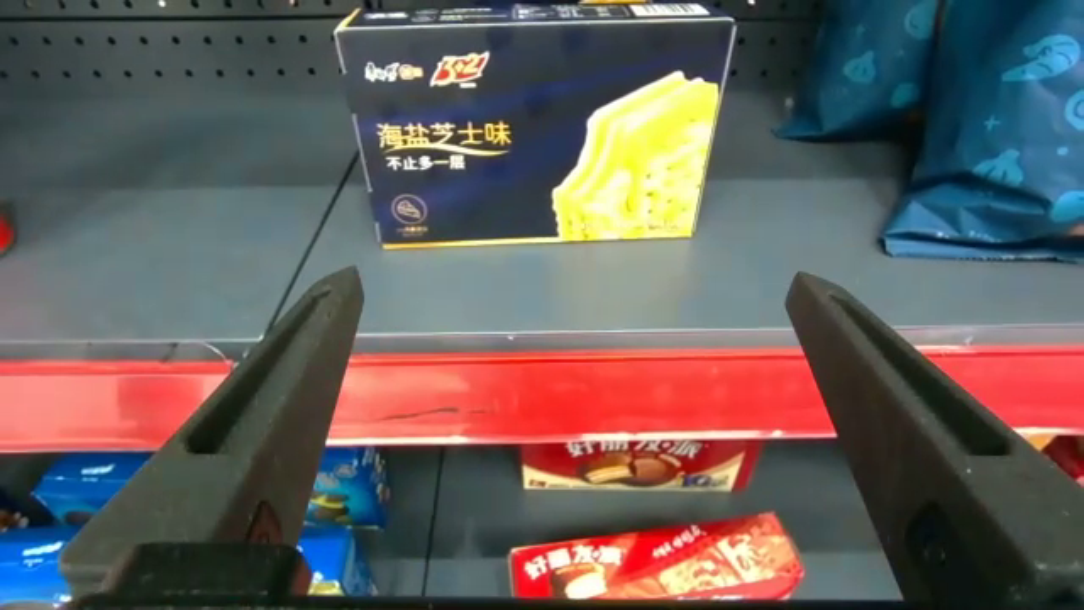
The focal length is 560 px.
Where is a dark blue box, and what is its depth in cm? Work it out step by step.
Location: (537, 126)
Edge pixels: (356, 130), (717, 117)
Size in the image = sqrt((717 - 356)^2 + (130 - 117)^2) = 361 px
Physical size: about 15.7 cm
Depth = focal length * physical size / size in the image = 560 * 15.7 / 361 = 24.4 cm
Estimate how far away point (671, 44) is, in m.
0.221
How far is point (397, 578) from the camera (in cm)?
55.3
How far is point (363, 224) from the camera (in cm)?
29.7
